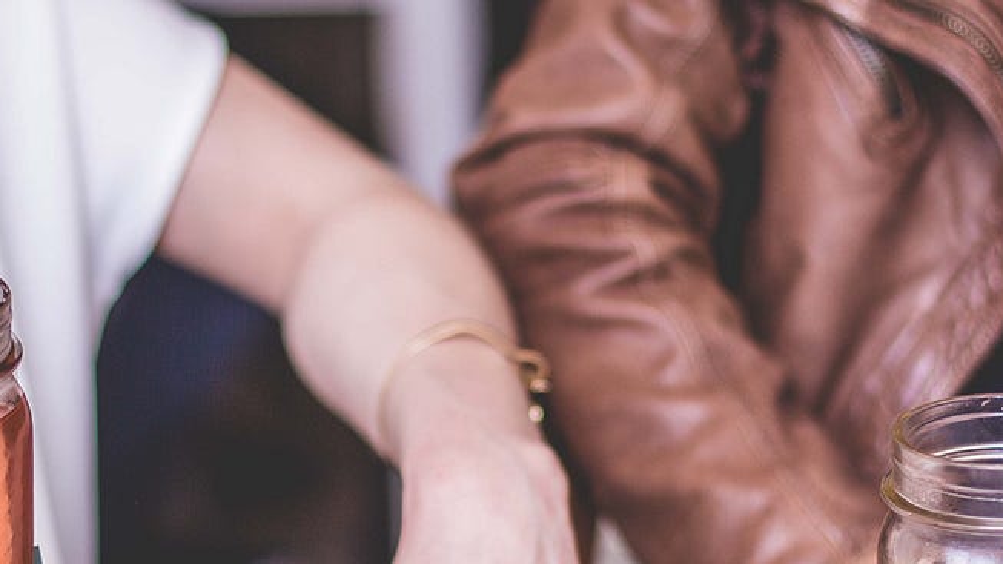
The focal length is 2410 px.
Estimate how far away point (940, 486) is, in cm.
68.4
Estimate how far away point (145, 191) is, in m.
1.026
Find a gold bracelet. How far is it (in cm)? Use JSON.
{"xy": [486, 335], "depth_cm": 95.9}
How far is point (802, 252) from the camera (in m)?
1.054
